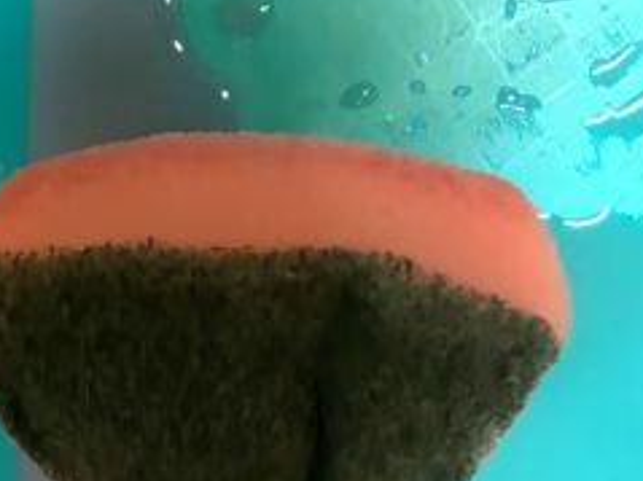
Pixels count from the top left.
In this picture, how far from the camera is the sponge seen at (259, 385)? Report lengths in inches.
Close to 2.8 in.
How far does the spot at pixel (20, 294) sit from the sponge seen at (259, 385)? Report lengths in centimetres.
Just about 2.1 cm.
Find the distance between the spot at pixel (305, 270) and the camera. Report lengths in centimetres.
Somewhere near 7.4 cm.
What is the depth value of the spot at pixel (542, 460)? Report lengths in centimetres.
It's roughly 19.8 cm from the lens.
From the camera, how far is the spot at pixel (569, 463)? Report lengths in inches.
Depth: 7.8 in.
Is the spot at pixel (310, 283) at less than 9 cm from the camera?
yes
